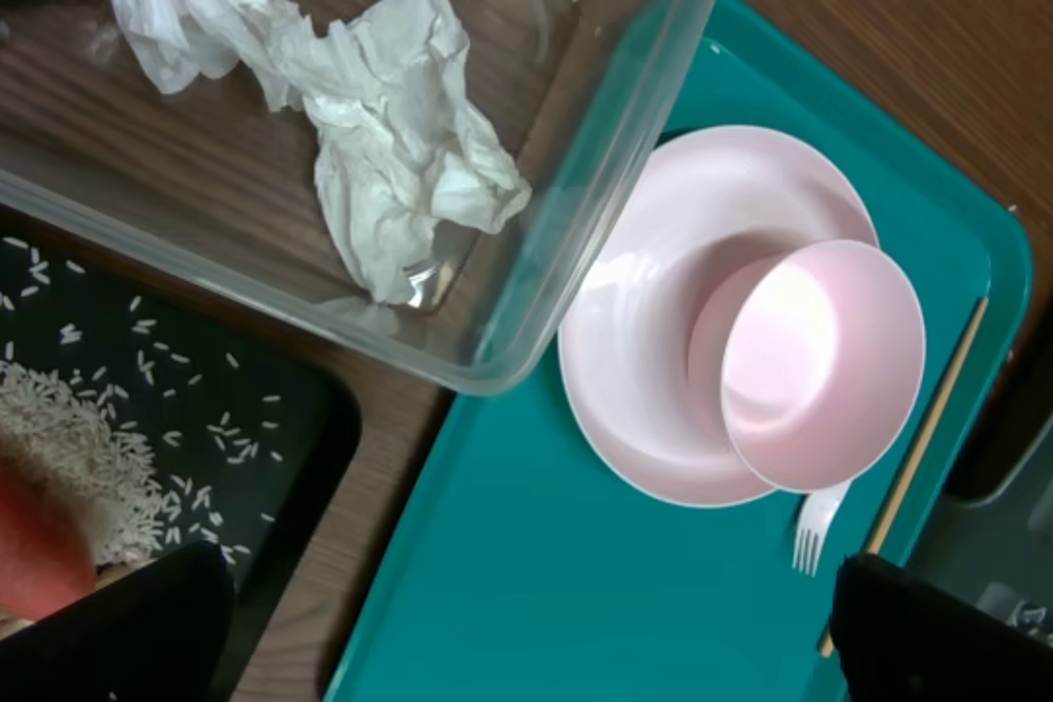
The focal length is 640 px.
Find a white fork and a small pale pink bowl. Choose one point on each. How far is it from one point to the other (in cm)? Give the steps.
White fork: pixel (808, 552), depth ≈ 36.6 cm
Small pale pink bowl: pixel (808, 348), depth ≈ 34.4 cm
Offset across the image ≈ 11.9 cm
Depth offset = 36.6 - 34.4 = 2.2 cm
Straight-line distance = sqrt(offset across the image^2 + depth offset^2) = sqrt(11.9^2 + 2.2^2) = 12.1 cm
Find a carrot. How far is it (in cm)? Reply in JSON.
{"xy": [14, 543], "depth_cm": 22.5}
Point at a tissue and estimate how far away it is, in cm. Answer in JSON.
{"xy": [418, 168], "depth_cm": 25.8}
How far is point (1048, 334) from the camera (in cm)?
40.5
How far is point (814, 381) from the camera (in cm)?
34.7
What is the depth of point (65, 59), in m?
0.226
